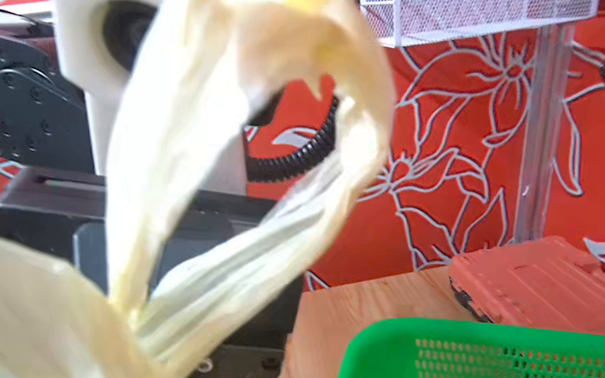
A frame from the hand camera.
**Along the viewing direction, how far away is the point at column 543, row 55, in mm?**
about 684 mm

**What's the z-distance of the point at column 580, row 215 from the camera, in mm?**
about 655 mm

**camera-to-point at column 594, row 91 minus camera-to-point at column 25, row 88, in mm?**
about 419 mm

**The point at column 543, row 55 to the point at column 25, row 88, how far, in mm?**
about 717 mm

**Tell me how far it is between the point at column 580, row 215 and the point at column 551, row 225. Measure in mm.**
about 75 mm

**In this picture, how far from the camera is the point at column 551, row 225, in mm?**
about 726 mm

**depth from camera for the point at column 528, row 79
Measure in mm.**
about 701 mm

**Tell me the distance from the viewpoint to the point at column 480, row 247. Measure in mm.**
about 788 mm

